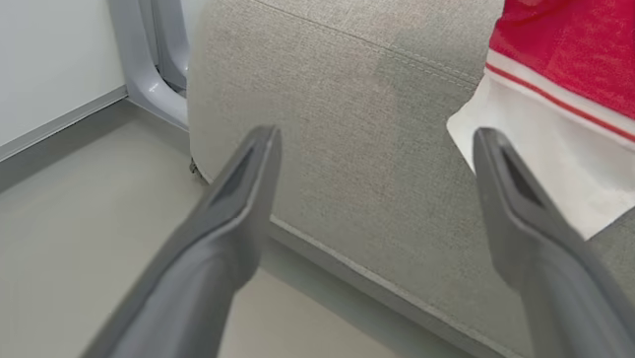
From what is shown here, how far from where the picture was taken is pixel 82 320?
583mm

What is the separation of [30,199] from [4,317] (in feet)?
0.615

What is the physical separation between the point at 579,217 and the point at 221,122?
1.146 ft

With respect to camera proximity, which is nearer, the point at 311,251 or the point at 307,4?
the point at 307,4

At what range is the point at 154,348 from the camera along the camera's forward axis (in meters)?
0.071

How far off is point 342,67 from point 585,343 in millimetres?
354

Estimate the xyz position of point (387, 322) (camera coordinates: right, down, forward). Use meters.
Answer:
(0.088, 0.176, 0.594)

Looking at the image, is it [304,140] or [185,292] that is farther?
[304,140]

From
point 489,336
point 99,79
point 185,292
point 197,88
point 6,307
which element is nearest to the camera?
point 185,292

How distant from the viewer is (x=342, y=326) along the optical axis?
1.942ft

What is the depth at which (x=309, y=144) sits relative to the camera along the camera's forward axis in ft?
1.444

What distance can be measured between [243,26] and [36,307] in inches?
16.32

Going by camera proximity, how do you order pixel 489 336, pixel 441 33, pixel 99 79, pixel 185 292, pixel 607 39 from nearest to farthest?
pixel 185 292
pixel 607 39
pixel 441 33
pixel 489 336
pixel 99 79

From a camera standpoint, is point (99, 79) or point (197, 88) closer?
point (197, 88)

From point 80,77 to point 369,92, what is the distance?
0.504 meters

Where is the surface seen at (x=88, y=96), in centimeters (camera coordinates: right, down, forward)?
(-33.7, -12.3, 73.6)

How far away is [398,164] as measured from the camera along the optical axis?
0.392 m

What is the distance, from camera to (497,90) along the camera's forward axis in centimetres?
31.6

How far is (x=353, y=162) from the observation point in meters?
0.419

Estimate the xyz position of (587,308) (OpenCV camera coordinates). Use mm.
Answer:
(41, 20, 69)

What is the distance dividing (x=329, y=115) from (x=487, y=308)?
21.7 cm

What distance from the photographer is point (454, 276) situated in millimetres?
416

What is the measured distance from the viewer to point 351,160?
0.419 metres
